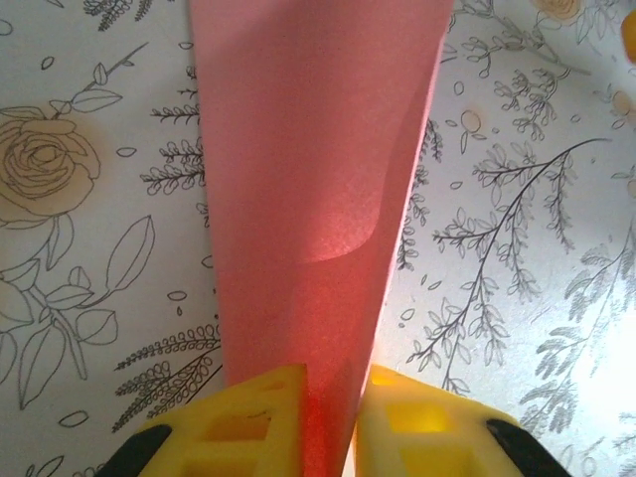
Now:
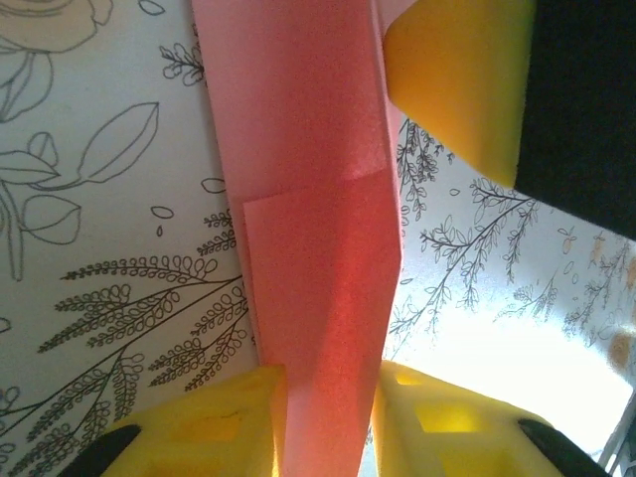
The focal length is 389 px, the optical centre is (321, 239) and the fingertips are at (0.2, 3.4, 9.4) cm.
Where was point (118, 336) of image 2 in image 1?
[170, 405]
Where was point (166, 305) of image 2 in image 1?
[202, 370]
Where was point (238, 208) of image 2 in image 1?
[236, 272]
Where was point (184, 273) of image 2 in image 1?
[209, 339]
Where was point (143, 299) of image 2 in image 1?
[182, 370]
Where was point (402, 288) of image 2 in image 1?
[433, 293]
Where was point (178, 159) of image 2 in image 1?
[177, 251]
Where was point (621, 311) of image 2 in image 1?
out of view
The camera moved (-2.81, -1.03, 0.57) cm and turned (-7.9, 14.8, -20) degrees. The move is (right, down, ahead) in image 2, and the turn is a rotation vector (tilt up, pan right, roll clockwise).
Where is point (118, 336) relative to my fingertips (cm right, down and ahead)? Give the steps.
Same point in image 1: (170, 405)
Lens distortion: small
Corrected for the turn = (170, 405) rotated by (7.9, -14.8, 20) degrees = (2, 281)
Parallax in x = 2 − 118 = -116 px
Pixels from centre = 2 − 321 = -319 px
Depth = (focal length × move right − pixels from centre × move ahead) / parallax = (389 × (-2.81) − (-319) × 0.57) / (-116) = (-1093.09 − (-181.83)) / (-116) = -911.26 / (-116) = 7.9 cm
Right of the camera = (x − centre x) × depth / focal length = (118 − 321) × 7.9 / 389 = -4.1 cm
Down from the camera = (y − centre y) × depth / focal length = (336 − 239) × 7.9 / 389 = 2.0 cm
From the fingertips = (right, down, depth) − fingertips = (-4.1, 2.0, 7.9) − (0.2, 3.4, 9.4) = (-4.3, -1.4, -1.5) cm
Is that point where the fingertips would close? no
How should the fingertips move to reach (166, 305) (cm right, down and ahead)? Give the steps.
Same point in image 1: (202, 370)
Lens distortion: small
Corrected for the turn = (202, 370) rotated by (7.9, -14.8, 20) degrees = (53, 255)
Parallax in x = 53 − 166 = -113 px
Pixels from centre = 53 − 321 = -268 px
Depth = (focal length × move right − pixels from centre × move ahead) / parallax = (389 × (-2.81) − (-268) × 0.57) / (-113) = (-1093.09 − (-152.76)) / (-113) = -940.33 / (-113) = 8.3 cm
Right of the camera = (x − centre x) × depth / focal length = (166 − 321) × 8.3 / 389 = -3.3 cm
Down from the camera = (y − centre y) × depth / focal length = (305 − 239) × 8.3 / 389 = 1.4 cm
From the fingertips = (right, down, depth) − fingertips = (-3.3, 1.4, 8.3) − (0.2, 3.4, 9.4) = (-3.5, -2.0, -1.1) cm
Is that point where the fingertips would close? no
